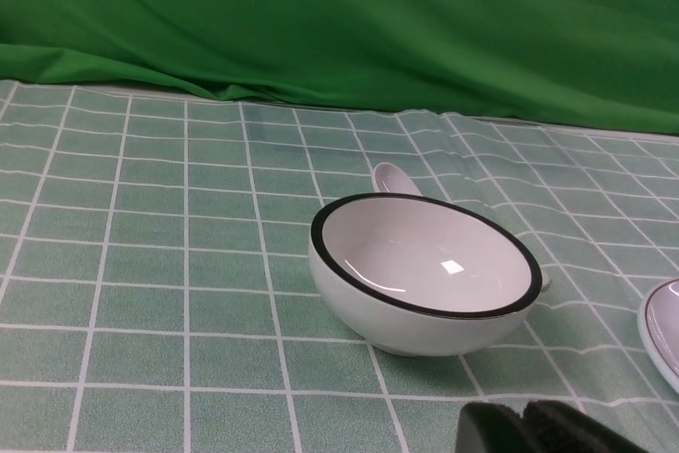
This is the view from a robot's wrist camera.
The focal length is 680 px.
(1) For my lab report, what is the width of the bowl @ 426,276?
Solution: 4.5 inches
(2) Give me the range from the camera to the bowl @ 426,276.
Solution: 14.6 inches
